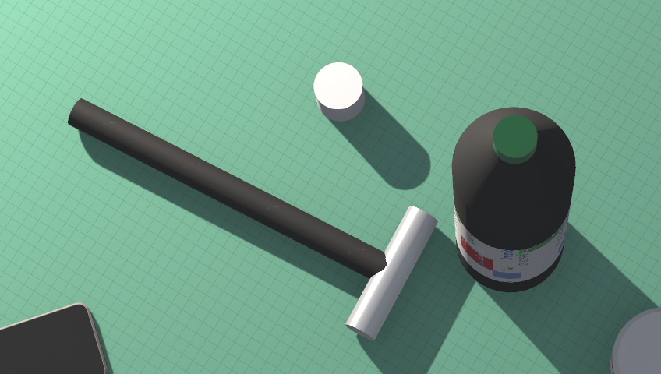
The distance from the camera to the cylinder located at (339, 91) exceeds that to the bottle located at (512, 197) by 0.26 metres.
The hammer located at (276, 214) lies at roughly 1.75 metres from the camera.
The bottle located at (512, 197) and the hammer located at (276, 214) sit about 0.30 metres from each other.
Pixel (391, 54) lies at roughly 1.81 metres from the camera.
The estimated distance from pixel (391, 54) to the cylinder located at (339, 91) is 0.07 metres.
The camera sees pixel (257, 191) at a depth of 1.76 metres.
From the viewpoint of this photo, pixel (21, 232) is 1.79 metres away.
